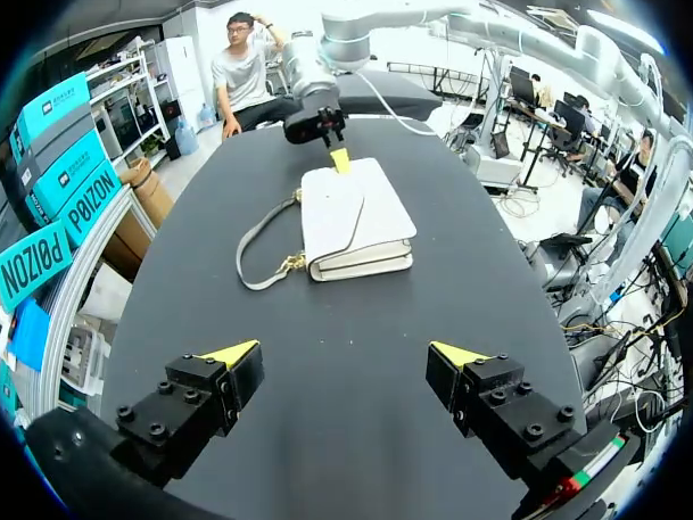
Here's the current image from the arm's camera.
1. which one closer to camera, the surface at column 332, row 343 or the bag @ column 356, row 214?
surface at column 332, row 343
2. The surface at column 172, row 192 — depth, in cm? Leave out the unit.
199.3
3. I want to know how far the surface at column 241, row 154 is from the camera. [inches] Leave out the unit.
22.7
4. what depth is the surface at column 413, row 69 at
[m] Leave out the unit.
3.421
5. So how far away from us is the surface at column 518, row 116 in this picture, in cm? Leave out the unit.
346.5
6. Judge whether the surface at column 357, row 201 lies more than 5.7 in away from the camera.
yes
